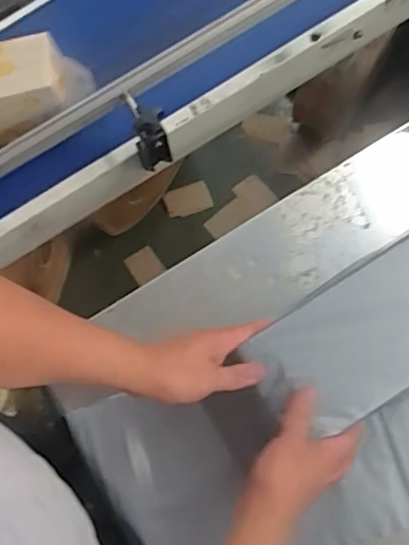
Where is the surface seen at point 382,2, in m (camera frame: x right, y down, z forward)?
(0.291, -0.441, 0.985)

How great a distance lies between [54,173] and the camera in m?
0.928

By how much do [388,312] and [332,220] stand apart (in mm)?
170

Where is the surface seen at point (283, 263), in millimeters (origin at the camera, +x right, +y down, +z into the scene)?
(98, -9, 719)

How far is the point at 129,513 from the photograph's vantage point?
2.036 ft

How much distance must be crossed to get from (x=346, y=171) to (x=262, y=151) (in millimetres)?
953

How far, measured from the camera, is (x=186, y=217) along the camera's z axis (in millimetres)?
1639

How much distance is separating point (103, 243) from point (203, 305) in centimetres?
98.6

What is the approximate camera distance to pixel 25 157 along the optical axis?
0.883m

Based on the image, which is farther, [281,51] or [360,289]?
[281,51]

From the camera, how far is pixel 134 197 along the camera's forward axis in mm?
1434

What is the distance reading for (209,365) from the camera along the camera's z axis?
0.559 m

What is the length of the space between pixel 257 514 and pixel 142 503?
0.179 m

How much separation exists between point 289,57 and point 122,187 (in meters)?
0.350

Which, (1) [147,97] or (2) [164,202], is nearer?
(1) [147,97]

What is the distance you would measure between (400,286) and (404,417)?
15.9cm

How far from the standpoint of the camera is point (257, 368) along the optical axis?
0.581 meters

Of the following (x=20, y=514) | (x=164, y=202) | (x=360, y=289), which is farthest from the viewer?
(x=164, y=202)

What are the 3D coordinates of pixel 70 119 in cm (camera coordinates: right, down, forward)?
(-19.9, -22.4, 86.7)

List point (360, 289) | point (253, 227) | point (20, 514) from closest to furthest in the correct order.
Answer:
point (20, 514) < point (360, 289) < point (253, 227)

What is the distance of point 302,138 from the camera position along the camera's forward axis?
1.737m

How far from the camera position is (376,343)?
599mm
